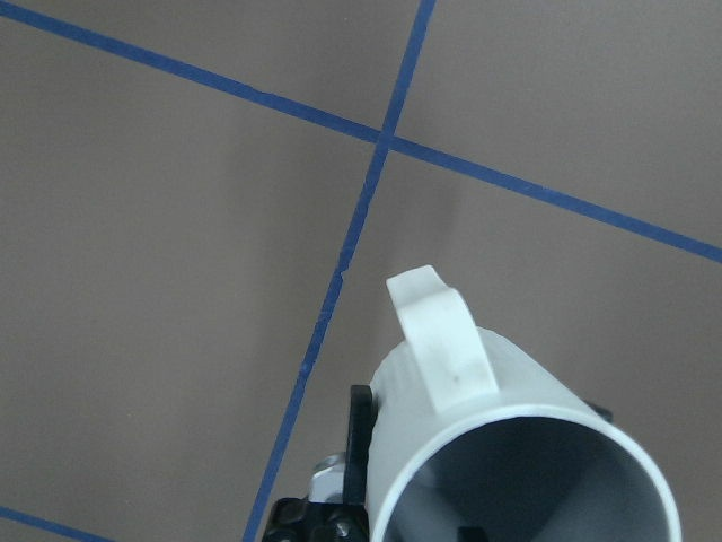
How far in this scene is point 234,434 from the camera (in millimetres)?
426

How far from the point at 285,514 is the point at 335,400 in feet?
0.86

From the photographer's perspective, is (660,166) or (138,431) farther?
(138,431)

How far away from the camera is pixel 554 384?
6.22 inches

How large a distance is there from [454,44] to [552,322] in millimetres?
215

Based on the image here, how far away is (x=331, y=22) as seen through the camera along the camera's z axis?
360 mm

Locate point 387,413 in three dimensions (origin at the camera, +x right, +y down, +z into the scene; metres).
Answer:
(0.008, 0.045, 0.168)

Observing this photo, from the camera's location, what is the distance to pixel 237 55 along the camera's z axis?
366mm

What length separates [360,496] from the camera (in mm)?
162

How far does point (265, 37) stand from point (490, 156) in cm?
17.8

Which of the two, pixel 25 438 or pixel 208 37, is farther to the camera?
pixel 25 438

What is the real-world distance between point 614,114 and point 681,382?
21.4 cm

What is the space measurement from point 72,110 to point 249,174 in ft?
0.44

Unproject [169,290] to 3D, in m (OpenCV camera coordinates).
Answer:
(-0.147, 0.013, 0.402)

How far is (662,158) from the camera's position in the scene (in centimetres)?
37.5

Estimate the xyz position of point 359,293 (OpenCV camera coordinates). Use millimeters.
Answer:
(-2, 14, 399)

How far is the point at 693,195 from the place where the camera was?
380mm

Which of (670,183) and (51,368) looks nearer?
(670,183)

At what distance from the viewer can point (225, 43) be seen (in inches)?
14.33

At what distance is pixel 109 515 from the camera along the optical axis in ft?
1.46

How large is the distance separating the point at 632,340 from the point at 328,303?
0.23m
